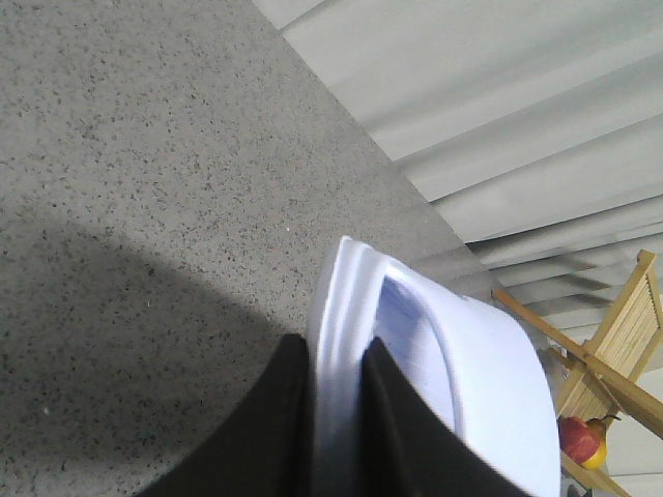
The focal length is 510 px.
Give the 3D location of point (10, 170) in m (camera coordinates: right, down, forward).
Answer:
(-0.148, -0.027, 0.237)

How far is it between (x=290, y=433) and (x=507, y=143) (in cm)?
66.5

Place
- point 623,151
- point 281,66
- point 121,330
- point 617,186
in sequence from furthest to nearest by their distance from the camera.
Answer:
point 617,186, point 623,151, point 281,66, point 121,330

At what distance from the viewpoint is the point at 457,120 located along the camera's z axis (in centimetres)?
62.2

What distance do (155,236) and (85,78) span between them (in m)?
0.096

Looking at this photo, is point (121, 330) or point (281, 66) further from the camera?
point (281, 66)

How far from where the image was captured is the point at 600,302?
119.0 cm

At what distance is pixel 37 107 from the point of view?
0.258m

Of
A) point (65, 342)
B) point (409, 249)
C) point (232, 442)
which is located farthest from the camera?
point (409, 249)

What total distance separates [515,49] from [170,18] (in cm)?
36.5

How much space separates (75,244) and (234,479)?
0.226 meters

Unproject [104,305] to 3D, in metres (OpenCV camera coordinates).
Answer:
(-0.115, 0.039, 0.259)

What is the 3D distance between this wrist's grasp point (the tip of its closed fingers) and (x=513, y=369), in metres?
0.061

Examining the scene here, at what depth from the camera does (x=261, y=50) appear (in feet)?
1.531

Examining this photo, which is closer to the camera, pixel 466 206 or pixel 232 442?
pixel 232 442

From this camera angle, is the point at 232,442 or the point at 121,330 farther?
the point at 121,330

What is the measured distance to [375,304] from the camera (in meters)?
0.123

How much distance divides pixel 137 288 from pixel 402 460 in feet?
0.789

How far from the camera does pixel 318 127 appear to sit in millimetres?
526

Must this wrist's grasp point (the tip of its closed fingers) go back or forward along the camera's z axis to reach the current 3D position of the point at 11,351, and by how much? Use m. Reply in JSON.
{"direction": "forward", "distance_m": 0.101}

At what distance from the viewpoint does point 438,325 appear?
13.7 centimetres

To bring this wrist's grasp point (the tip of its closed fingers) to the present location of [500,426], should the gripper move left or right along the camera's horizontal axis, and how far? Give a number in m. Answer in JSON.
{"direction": "right", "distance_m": 0.044}

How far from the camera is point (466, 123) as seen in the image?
624mm

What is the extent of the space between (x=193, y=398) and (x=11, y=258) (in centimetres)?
12.3

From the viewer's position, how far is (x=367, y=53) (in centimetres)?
53.1

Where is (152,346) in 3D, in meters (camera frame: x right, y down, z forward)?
(-0.097, 0.064, 0.278)

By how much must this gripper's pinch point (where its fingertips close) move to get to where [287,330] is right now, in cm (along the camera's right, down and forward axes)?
(-3.4, 4.5, 27.1)
